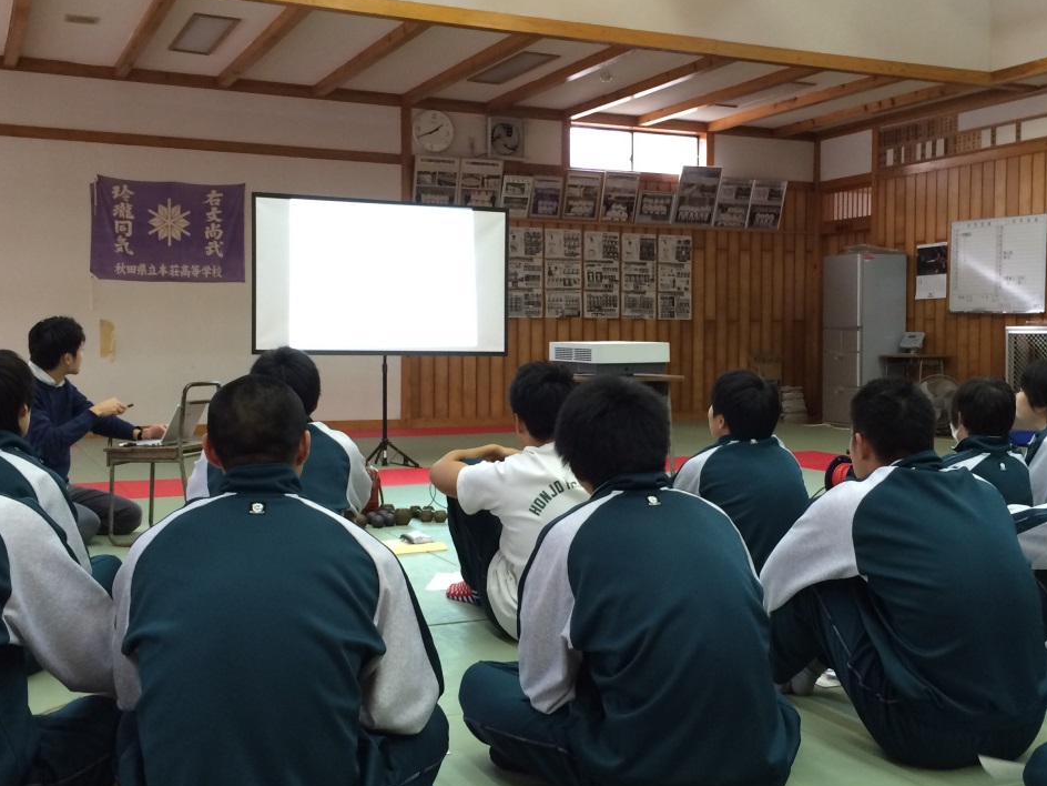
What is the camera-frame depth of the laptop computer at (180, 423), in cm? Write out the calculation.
Edges: (123, 443), (201, 436)
True size parallel to the image plane ≈ 35.2 cm
Apparent size = √((201 − 123)² + (443 − 436)²) = 78 px
Focal length ≈ 1130 px
Distance from the camera = focal length × true size ÷ apparent size = 1130 × 35.2 ÷ 78 = 509.9 cm
